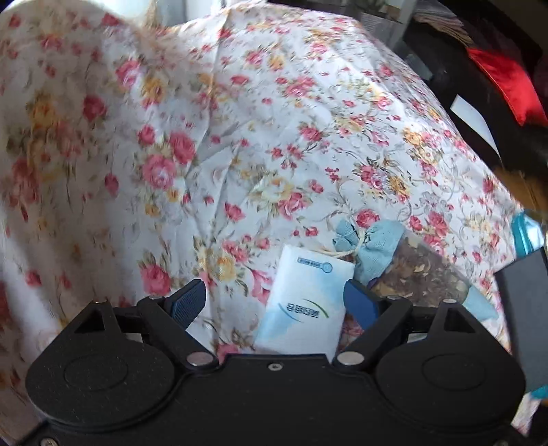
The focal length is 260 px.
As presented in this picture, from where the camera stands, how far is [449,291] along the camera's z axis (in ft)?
0.437

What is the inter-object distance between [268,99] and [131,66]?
155mm

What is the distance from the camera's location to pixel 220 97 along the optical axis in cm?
22.9

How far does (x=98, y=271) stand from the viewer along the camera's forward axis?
125 millimetres

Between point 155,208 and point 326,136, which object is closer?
point 155,208

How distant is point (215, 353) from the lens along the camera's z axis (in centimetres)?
15.1

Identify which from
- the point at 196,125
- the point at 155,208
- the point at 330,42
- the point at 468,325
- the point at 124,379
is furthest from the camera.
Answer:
the point at 330,42

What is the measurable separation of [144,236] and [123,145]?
69 mm

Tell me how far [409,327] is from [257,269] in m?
0.121

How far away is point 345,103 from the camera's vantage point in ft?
0.906

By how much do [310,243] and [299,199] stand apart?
0.037m

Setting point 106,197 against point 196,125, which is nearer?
point 106,197

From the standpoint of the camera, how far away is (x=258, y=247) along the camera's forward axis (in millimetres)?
190

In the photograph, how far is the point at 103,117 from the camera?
0.144m

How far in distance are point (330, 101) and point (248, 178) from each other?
0.154 m

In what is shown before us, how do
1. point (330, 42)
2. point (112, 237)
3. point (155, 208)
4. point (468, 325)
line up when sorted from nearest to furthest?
point (468, 325)
point (112, 237)
point (155, 208)
point (330, 42)

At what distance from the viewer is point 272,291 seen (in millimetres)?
153

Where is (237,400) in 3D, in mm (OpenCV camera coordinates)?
(-9, 39, 46)

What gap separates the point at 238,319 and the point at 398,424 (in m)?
0.142

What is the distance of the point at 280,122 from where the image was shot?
0.814 feet

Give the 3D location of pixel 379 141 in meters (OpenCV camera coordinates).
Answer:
(0.114, -0.090, 0.255)

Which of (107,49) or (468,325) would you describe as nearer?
(468,325)

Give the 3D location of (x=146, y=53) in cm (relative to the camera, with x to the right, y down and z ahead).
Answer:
(-11.6, -15.3, 17.0)
